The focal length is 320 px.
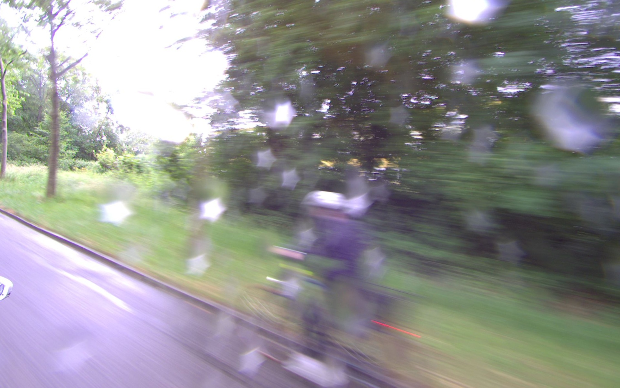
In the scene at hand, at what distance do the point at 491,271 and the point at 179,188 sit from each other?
504 inches

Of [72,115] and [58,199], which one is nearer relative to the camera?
[58,199]

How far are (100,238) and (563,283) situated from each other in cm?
985

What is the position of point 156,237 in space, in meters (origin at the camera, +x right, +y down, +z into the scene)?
(-3.83, 0.82, 7.89)

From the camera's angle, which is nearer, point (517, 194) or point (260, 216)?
point (517, 194)

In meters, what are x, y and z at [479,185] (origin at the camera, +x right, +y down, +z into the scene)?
(3.64, -0.36, 6.89)

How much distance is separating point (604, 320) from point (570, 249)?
11.4ft

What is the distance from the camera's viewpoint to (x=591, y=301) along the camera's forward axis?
6484 mm

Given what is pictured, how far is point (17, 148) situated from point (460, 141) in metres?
39.1

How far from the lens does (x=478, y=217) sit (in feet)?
22.5

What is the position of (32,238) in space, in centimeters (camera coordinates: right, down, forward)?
(-622, 77, 710)

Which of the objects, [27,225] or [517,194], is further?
[27,225]

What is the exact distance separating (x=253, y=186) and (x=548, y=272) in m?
9.27

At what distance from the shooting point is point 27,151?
102ft

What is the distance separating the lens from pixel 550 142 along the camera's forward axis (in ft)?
21.7

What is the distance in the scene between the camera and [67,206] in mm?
10874

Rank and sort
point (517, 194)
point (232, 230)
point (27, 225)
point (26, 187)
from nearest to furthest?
1. point (517, 194)
2. point (232, 230)
3. point (27, 225)
4. point (26, 187)

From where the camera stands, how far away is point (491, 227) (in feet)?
25.0

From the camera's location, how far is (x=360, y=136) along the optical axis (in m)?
11.2

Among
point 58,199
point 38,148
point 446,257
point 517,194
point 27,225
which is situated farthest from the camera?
point 38,148

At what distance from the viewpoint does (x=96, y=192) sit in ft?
46.9

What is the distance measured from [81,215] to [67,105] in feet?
131

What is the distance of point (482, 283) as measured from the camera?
7.06m
